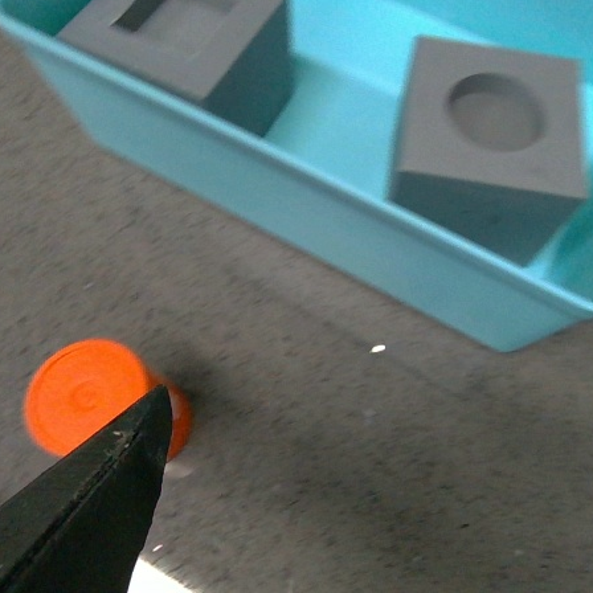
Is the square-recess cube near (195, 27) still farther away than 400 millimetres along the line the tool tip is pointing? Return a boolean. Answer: False
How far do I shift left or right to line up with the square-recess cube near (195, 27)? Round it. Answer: Left 0.09 metres
